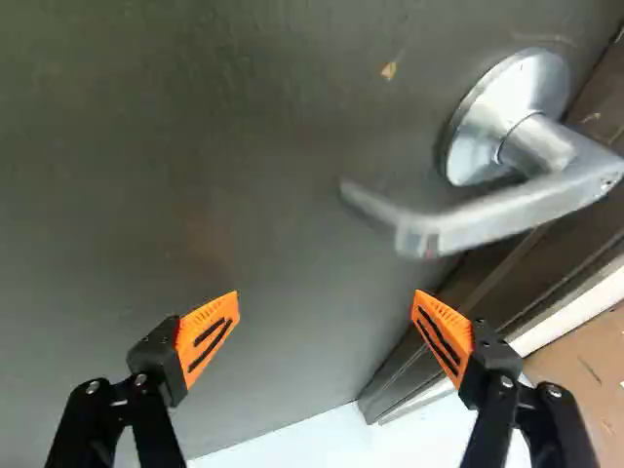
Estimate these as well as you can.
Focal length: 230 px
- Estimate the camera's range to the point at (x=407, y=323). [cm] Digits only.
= 39.4
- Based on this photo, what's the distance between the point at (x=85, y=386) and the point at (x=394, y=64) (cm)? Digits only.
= 20.5
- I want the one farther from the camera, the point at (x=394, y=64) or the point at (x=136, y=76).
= point at (x=394, y=64)
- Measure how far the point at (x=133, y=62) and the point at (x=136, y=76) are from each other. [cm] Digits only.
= 0.4
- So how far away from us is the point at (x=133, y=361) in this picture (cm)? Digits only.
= 10.0
